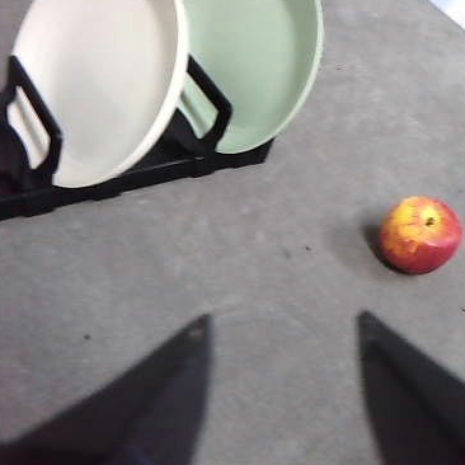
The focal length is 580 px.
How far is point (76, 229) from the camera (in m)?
0.481
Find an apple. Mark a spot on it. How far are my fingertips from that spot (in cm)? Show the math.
Where the fingertips would meet: at (289, 354), depth ≈ 12.3 cm
Apple: at (421, 230), depth ≈ 53.6 cm
Ahead = object depth - fingertip depth = 53.6 - 12.3 = 41.3 cm
Right of the fingertips ≈ 12.5 cm
Down from the fingertips ≈ -1.6 cm
Straight-line distance = sqrt(ahead^2 + right^2 + down^2) = sqrt(41.3^2 + 12.5^2 + (-1.6)^2) = 43.2 cm
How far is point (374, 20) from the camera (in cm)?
94.8
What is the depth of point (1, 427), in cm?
36.2
